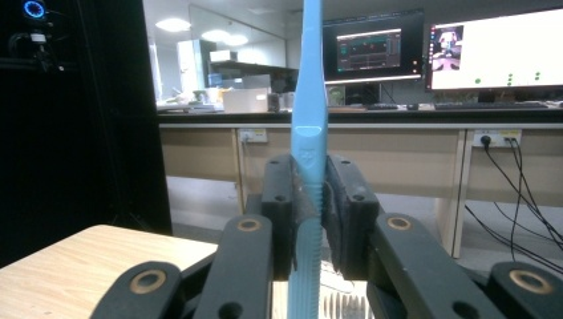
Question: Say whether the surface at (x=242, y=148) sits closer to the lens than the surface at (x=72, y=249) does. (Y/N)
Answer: N.

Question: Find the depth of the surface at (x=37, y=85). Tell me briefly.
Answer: Relative to the camera, the surface at (x=37, y=85) sits at a depth of 3.6 feet.

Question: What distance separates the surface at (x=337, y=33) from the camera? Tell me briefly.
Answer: From the viewpoint of this photo, the surface at (x=337, y=33) is 5.4 feet away.

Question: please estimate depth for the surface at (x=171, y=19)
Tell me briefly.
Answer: The camera sees the surface at (x=171, y=19) at a depth of 10.4 feet.

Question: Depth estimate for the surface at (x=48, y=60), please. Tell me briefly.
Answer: From where the picture was taken, the surface at (x=48, y=60) is about 3.6 feet away.

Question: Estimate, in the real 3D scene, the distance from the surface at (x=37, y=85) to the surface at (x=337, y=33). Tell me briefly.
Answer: The 3D distance between the surface at (x=37, y=85) and the surface at (x=337, y=33) comes to 4.7 feet.

